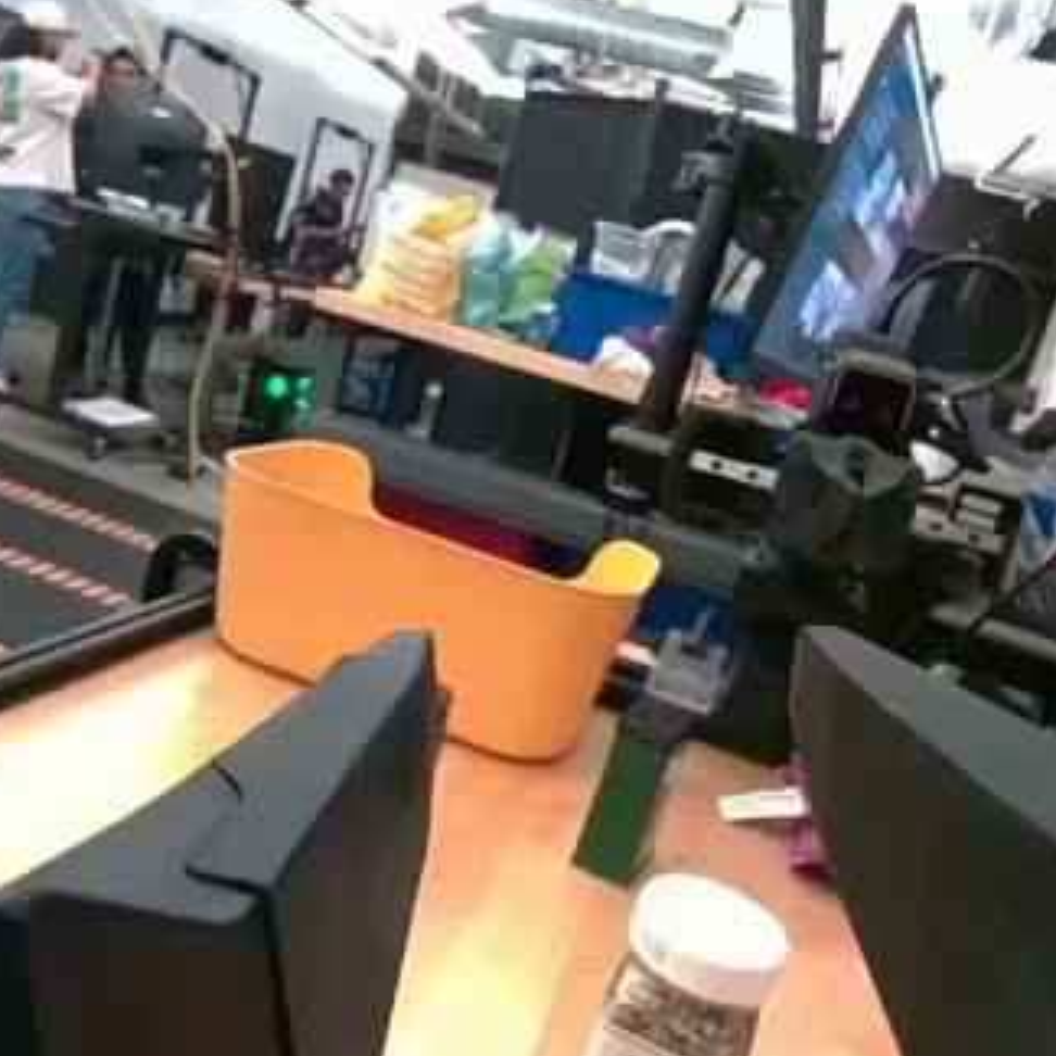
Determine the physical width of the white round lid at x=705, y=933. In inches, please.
Maybe 1.7 in.
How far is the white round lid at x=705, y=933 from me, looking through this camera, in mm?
Roughly 302 mm.
